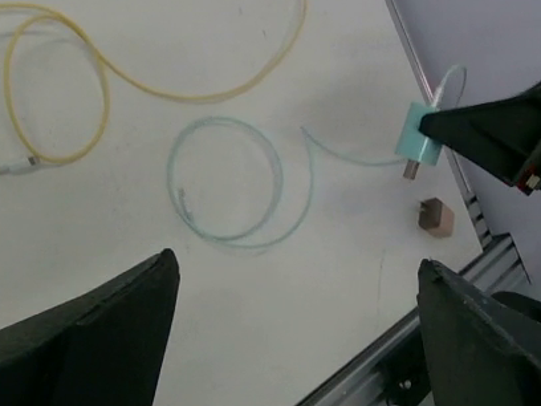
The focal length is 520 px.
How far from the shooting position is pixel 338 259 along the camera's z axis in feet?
1.913

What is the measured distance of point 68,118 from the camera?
1.442 feet

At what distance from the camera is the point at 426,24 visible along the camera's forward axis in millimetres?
818

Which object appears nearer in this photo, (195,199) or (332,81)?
(195,199)

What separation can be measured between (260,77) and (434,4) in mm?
386

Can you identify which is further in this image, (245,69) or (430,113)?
(245,69)

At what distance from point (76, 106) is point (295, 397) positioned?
33.2 cm

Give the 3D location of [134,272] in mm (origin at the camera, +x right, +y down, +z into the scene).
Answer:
(-32, 17, 128)

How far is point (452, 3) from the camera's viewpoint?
77.4 centimetres

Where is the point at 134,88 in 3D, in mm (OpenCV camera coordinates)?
(-122, -104, 483)

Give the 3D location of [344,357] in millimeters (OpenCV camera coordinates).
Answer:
(80, 166, 553)

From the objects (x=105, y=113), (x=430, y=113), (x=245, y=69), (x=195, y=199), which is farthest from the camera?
(x=245, y=69)

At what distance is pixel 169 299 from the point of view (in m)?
0.145

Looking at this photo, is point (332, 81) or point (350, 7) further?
point (350, 7)

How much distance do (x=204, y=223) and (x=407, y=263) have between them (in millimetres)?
294

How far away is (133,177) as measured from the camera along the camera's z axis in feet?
1.512

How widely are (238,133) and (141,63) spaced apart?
11.5 cm

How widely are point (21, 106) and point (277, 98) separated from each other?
265 millimetres

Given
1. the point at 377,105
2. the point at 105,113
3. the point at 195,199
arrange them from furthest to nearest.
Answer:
the point at 377,105
the point at 195,199
the point at 105,113

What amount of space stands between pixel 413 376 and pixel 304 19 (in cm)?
45.2

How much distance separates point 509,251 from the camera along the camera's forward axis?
0.811 metres

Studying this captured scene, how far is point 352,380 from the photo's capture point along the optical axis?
0.548 metres

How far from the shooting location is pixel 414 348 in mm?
601
